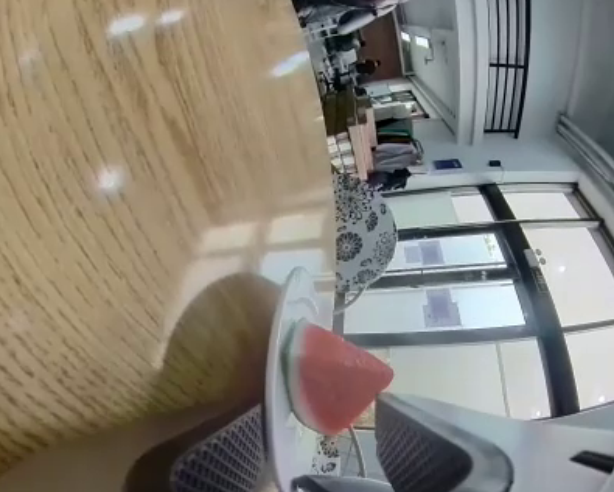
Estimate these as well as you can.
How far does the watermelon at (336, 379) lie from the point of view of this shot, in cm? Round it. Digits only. 12
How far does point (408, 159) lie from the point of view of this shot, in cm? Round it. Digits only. 326
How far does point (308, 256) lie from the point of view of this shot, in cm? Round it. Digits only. 24
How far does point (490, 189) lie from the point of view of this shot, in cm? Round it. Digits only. 297
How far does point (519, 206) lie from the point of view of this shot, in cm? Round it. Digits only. 267
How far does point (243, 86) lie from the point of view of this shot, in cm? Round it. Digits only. 14
